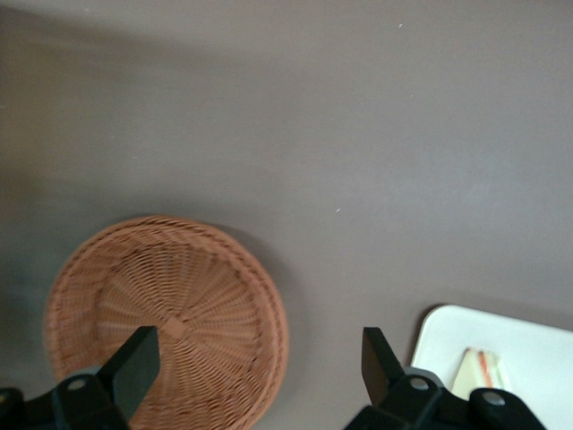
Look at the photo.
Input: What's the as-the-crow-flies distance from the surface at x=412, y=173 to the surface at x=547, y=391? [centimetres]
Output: 34
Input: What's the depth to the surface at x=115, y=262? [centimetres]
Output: 44
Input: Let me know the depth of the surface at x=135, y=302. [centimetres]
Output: 45
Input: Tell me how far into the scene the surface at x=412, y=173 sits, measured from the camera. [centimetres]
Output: 43
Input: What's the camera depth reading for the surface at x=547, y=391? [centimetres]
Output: 45
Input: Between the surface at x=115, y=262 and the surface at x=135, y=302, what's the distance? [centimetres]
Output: 6
